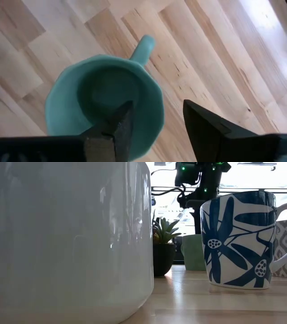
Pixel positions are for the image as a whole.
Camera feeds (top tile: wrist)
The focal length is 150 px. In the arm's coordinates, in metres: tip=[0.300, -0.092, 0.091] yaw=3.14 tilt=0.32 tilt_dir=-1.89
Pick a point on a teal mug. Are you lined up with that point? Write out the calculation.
Teal mug: pixel (103, 99)
Spot straight below the gripper: (158, 104)
Offset right in the image ≈ -0.058 m
Offset up in the image ≈ -0.010 m (measured in the arm's xy plane; from this camera angle, the point appears above the landing spot)
Image right, in the arm's axes = (cos(yaw), sin(yaw)) = (cos(3.14), sin(3.14)) = (-1.000, 0.002)
Image up, in the arm's axes = (-sin(yaw), cos(yaw)) = (-0.002, -1.000)
Move = offset right × image right + offset up × image up = -0.058 × (-1.000, 0.002) + (-0.010) × (-0.002, -1.000) = (0.058, 0.010) m
Goal = tip + move = (0.300, -0.092) + (0.058, 0.010) = (0.358, -0.082) m
Length of the move = √(0.058² + 0.010²) = 0.059 m
Lined up (within 0.02 m)? 0.059 ≥ 0.02, so no
